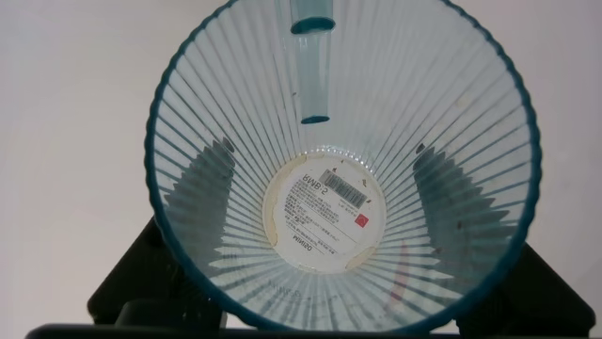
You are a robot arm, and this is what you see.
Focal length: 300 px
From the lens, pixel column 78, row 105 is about 30.4 centimeters away.
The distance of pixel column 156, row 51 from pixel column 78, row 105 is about 9.8 centimeters.
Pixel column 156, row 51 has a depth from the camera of 29.5 centimeters.
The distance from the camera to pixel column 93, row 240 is 30.2 centimeters.
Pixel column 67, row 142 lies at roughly 30.5 centimeters from the camera.
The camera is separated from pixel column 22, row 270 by 31.0 centimeters.
